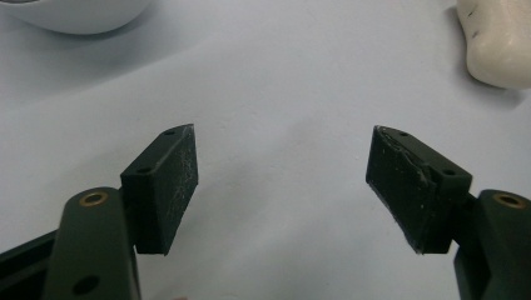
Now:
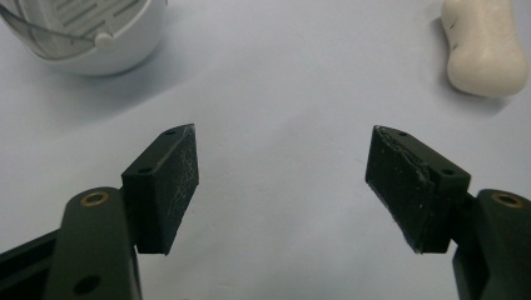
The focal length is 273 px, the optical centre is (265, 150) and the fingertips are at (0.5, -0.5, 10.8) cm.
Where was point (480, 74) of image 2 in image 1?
[505, 62]
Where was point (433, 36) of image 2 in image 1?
[449, 25]
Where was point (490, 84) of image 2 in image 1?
[516, 73]
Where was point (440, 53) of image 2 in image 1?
[456, 42]
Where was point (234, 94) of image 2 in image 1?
[239, 70]
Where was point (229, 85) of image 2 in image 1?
[233, 60]
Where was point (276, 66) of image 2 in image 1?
[284, 43]
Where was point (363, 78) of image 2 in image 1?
[378, 62]
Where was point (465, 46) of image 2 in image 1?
[488, 33]
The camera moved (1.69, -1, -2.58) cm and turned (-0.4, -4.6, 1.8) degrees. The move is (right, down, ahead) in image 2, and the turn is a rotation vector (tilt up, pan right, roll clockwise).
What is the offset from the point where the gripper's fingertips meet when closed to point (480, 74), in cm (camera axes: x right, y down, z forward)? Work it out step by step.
Same point in image 1: (505, 62)
Lens distortion: small
With the camera's turn undone = (505, 62) rotated by (0.4, 4.6, -1.8) degrees = (544, 44)
Disparity in x = 544 - 480 = 64 px
Pixels from centre = 544 - 265 = 279 px
Depth = (focal length * move right - pixels from centre * move ahead) / disparity = (273 * 1.69 - 279 * (-2.58)) / 64 = (461.37 - (-719.82)) / 64 = 1181.19 / 64 = 18.5 cm
Right of the camera = (x - centre x) * depth / focal length = (480 - 265) * 18.5 / 273 = 14.6 cm
Down from the camera = (y - centre y) * depth / focal length = (74 - 150) * 18.5 / 273 = -5.2 cm
From the fingertips = (right, down, depth) - fingertips = (14.6, -5.2, 18.5) - (0.5, -0.5, 10.8) = (14.1, -4.7, 7.7) cm
Would closing now pinch that exact spot? no
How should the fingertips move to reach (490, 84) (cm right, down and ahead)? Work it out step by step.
Same point in image 1: (516, 73)
Lens distortion: small
With the camera's turn undone = (516, 73) rotated by (0.4, 4.6, -1.8) degrees = (558, 56)
Disparity in x = 558 - 490 = 68 px
Pixels from centre = 558 - 265 = 293 px
Depth = (focal length * move right - pixels from centre * move ahead) / disparity = (273 * 1.69 - 293 * (-2.58)) / 68 = (461.37 - (-755.94)) / 68 = 1217.31 / 68 = 17.9 cm
Right of the camera ~ 14.9 cm
Down from the camera ~ -4.4 cm
From the fingertips = (right, down, depth) - fingertips = (14.9, -4.4, 17.9) - (0.5, -0.5, 10.8) = (14.4, -3.9, 7.1) cm
Would closing now pinch that exact spot? no
